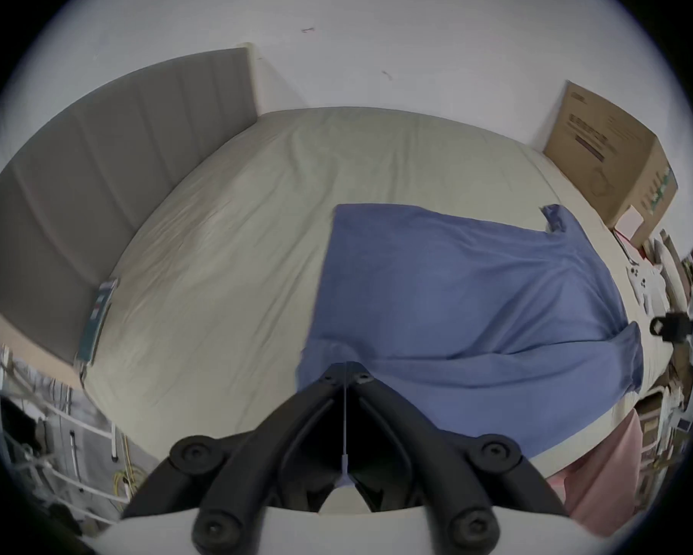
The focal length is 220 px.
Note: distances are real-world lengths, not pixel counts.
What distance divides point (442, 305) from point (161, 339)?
35.0cm

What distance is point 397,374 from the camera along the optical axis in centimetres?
19.1

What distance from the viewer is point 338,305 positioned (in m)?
0.236

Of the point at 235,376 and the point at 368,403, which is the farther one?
the point at 235,376

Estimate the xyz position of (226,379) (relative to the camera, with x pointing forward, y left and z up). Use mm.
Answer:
(185, 122, -106)

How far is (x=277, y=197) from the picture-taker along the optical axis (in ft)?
1.149

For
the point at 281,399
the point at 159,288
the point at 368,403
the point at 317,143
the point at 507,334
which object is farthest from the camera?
the point at 317,143

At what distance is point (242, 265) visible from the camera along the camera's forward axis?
0.267 meters

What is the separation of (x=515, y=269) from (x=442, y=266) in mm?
133

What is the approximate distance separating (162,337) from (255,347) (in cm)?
13.9

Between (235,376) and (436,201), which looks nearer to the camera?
(235,376)

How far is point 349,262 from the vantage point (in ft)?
0.887

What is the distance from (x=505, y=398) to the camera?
0.559 feet

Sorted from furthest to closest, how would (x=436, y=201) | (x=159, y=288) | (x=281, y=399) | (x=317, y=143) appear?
(x=317, y=143), (x=436, y=201), (x=159, y=288), (x=281, y=399)

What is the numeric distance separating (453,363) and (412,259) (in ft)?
0.457

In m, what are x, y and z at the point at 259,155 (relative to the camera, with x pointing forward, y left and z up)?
(0.465, 0.220, 0.309)

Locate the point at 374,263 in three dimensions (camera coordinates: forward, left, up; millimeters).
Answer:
(270, -35, 17)

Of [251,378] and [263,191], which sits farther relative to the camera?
[263,191]

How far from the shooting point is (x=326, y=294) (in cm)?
24.4

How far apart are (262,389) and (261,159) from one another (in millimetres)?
490

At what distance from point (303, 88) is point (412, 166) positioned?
74.0cm

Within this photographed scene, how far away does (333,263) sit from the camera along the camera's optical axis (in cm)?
26.9

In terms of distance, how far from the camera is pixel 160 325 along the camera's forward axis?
0.695 feet
